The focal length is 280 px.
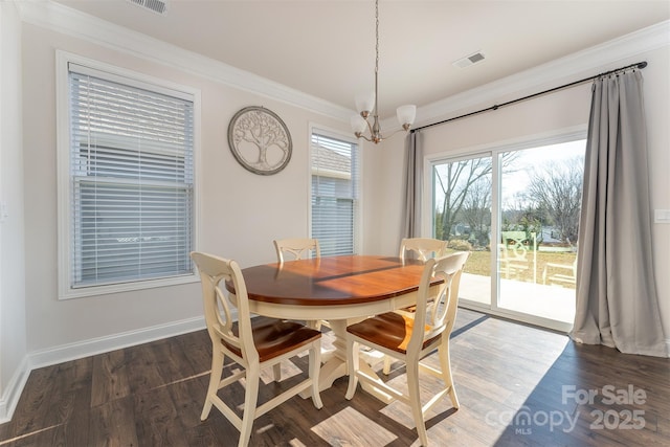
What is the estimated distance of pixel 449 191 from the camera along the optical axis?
3.86 meters

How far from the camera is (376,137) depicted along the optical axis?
2266mm

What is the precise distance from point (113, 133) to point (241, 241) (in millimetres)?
1485

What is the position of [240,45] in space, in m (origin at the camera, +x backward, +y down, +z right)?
(-2.61, -1.65, -0.88)

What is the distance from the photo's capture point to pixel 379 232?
15.1 feet

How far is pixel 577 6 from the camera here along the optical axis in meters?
2.07

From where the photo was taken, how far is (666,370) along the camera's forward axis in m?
2.08

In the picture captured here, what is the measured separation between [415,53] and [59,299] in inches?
146

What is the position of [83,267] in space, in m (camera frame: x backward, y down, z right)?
(-2.32, 0.36, -2.08)

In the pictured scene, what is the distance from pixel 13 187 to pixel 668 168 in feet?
16.0

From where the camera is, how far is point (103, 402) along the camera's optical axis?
1714mm

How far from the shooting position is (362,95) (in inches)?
79.4

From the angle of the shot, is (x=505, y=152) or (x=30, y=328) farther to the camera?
(x=505, y=152)

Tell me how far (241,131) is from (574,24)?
314 cm

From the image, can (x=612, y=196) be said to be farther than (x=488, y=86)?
No

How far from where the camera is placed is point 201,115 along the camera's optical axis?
285cm

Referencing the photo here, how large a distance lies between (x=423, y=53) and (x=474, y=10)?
1.98 ft

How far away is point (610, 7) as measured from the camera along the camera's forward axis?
2.09m

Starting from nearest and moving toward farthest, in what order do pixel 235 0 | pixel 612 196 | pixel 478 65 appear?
pixel 235 0 < pixel 612 196 < pixel 478 65

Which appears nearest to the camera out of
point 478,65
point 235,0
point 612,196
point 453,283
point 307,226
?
point 453,283

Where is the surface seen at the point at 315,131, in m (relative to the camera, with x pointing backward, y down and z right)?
(-3.80, -1.25, -0.26)

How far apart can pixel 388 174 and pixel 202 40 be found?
9.73ft

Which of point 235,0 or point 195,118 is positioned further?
point 195,118
